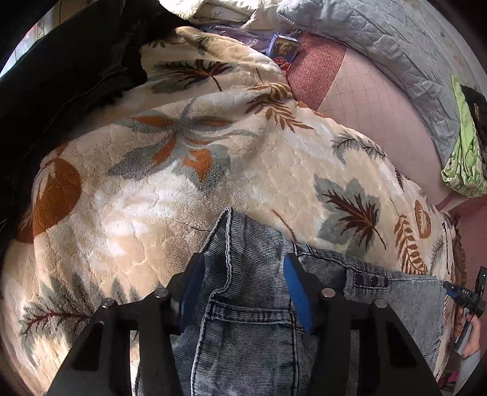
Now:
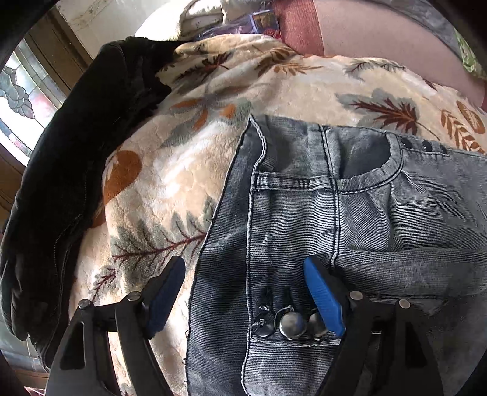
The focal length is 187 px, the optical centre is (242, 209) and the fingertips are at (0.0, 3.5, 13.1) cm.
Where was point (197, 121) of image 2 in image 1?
[159, 151]
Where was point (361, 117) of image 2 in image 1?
[329, 215]
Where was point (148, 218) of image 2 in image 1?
[84, 274]
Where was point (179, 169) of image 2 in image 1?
[127, 228]
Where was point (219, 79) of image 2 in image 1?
[205, 101]
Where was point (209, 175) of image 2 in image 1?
[164, 261]
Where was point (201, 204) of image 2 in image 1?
[149, 288]
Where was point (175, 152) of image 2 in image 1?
[124, 189]
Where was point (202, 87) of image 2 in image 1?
[182, 105]
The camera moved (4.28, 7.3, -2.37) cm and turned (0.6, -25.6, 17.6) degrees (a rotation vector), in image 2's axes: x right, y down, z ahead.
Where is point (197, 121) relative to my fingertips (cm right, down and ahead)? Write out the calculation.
In image 1: (159, 151)
Lens distortion: too large to triangulate
Depth by eye ≈ 22.0 cm
Right of the camera ≈ -6.0 cm
Down from the camera ≈ -11.4 cm
From the fingertips = (right, down, depth) - fingertips = (-6.0, -11.4, 22.0) - (0.0, 3.5, 13.1) = (-6.0, -14.9, 8.9) cm
Would the fingertips close on that exact spot? no
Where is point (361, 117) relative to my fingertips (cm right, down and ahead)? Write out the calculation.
In image 1: (329, 215)
Lens distortion: too large to triangulate
Depth by eye ≈ 16.9 cm
Right of the camera ≈ 14.2 cm
Down from the camera ≈ -10.9 cm
From the fingertips = (right, down, depth) - fingertips = (14.2, -10.9, 16.9) - (0.0, 3.5, 13.1) = (14.2, -14.4, 3.8) cm
Would the fingertips close on that exact spot? no
